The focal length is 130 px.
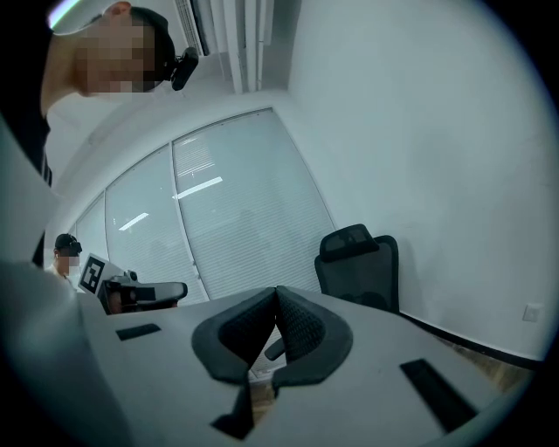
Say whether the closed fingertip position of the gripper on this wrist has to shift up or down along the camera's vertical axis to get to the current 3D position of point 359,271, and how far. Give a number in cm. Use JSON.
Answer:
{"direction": "down", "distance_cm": 22.9}

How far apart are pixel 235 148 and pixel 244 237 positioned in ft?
2.476

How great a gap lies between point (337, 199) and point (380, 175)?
0.361m

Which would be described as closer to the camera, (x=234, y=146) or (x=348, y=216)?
(x=348, y=216)

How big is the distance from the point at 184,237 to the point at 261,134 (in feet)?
3.527

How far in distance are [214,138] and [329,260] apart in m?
1.389

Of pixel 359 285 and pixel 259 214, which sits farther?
pixel 259 214

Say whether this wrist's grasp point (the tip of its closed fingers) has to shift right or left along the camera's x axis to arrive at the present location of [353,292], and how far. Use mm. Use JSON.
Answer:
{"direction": "right", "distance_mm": 422}

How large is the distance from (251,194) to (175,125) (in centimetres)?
123.9

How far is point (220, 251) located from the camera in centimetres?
88.2

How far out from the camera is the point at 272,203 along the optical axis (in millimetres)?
970

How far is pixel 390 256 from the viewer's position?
539mm

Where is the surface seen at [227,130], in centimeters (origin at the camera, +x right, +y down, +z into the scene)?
(-48.1, -85.1, 105.8)

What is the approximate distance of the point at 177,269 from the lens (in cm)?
82.7

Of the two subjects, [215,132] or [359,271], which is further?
[215,132]

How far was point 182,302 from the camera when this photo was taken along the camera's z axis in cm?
78.6

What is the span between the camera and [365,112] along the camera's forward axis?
542 mm

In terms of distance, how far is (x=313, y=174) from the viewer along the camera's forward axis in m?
1.006

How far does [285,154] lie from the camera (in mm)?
1048

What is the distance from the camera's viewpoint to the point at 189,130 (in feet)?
3.351

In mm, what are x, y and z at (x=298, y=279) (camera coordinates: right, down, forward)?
(140, 421, 891)

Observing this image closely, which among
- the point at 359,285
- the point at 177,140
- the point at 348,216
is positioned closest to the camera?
the point at 359,285

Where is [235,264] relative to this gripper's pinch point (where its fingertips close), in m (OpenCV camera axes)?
(-0.296, 0.250, 0.771)

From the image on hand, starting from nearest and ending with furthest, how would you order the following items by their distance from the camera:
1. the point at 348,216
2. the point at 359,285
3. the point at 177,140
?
the point at 359,285, the point at 348,216, the point at 177,140

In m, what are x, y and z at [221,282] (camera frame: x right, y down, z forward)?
(-0.406, 0.438, 0.846)

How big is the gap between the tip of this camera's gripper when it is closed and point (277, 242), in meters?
0.827

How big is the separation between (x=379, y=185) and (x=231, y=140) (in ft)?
3.925
